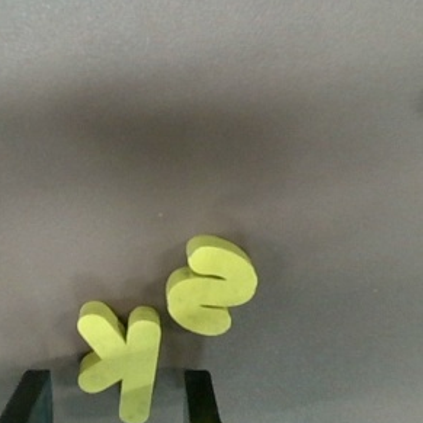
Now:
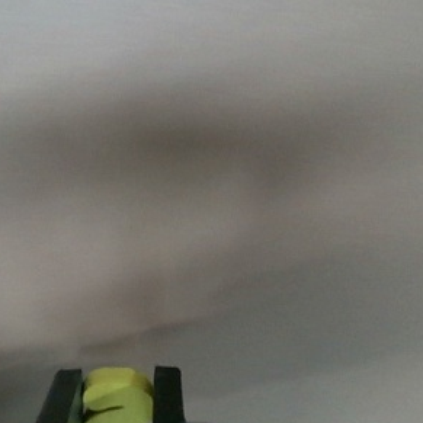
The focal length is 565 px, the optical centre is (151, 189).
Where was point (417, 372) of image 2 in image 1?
[389, 259]
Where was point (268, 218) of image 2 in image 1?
[220, 63]
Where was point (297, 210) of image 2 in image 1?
[255, 53]
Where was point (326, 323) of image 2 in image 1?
[286, 195]
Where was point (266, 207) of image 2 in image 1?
[219, 48]
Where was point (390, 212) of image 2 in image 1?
[363, 61]
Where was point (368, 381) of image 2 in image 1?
[333, 268]
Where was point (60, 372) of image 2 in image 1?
on the gripper
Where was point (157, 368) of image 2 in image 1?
on the gripper
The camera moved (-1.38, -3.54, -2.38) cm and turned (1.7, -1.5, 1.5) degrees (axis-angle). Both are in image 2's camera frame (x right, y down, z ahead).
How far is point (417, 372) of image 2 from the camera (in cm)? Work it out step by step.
In image 1: (389, 259)
Lens distortion: small
With the camera's turn undone = (389, 259) rotated by (-1.7, 1.5, -1.5) degrees = (410, 270)
Parallax in y = 270 - 372 = -102 px
Pixels from centre = 270 - 189 = 81 px
Depth = (focal length * move down - pixels from centre * move ahead) / parallax = (565 * (-3.54) - 81 * (-2.38)) / (-102) = (-2000.1 - (-192.78)) / (-102) = -1807.32 / (-102) = 17.7 cm
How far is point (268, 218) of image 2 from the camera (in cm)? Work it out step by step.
In image 1: (220, 63)
Lens distortion: small
With the camera's turn undone = (220, 63) rotated by (-1.7, 1.5, -1.5) degrees = (231, 78)
Parallax in y = 78 - 218 = -140 px
Pixels from centre = 78 - 189 = -111 px
Depth = (focal length * move down - pixels from centre * move ahead) / parallax = (565 * (-3.54) - (-111) * (-2.38)) / (-140) = (-2000.1 - 264.18) / (-140) = -2264.28 / (-140) = 16.2 cm
